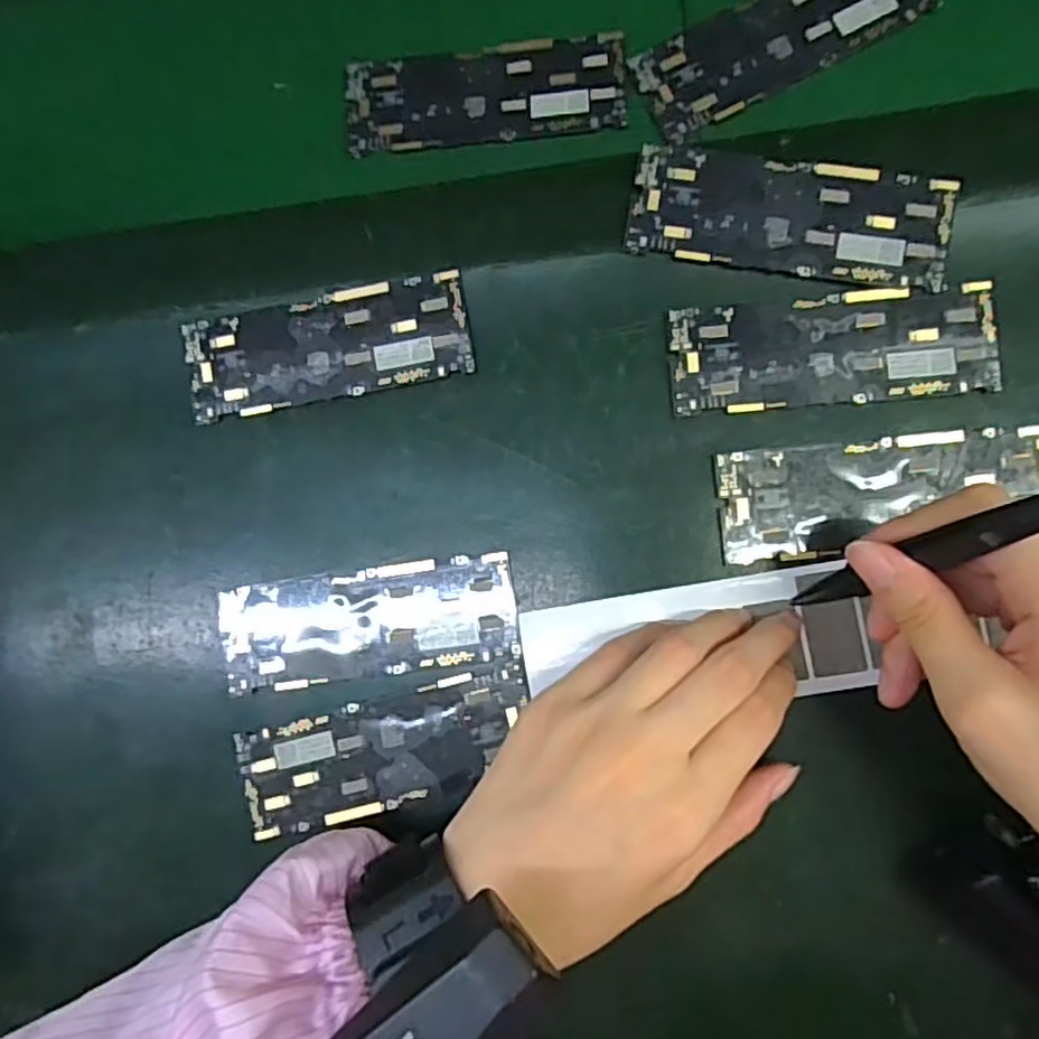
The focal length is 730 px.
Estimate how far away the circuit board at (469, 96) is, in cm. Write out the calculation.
Endpoints: (345, 112), (626, 80)
Physical size ≈ 12.4 cm
Size in the image = √((626 − 345)² + (112 − 80)²) = 283 px
Depth = focal length × physical size / size in the image = 730 × 12.4 / 283 = 32.0 cm
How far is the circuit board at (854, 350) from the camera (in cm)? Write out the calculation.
Endpoints: (667, 361), (998, 335)
Physical size ≈ 13.2 cm
Size in the image = √((998 − 667)² + (361 − 335)²) = 332 px
Depth = focal length × physical size / size in the image = 730 × 13.2 / 332 = 29.0 cm
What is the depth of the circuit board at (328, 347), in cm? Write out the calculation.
Endpoints: (190, 373), (468, 319)
Physical size ≈ 12.1 cm
Size in the image = √((468 − 190)² + (373 − 319)²) = 283 px
Depth = focal length × physical size / size in the image = 730 × 12.1 / 283 = 31.2 cm
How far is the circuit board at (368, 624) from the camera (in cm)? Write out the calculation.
Endpoints: (220, 642), (517, 602)
Physical size ≈ 12.5 cm
Size in the image = √((517 − 220)² + (642 − 602)²) = 300 px
Depth = focal length × physical size / size in the image = 730 × 12.5 / 300 = 30.4 cm
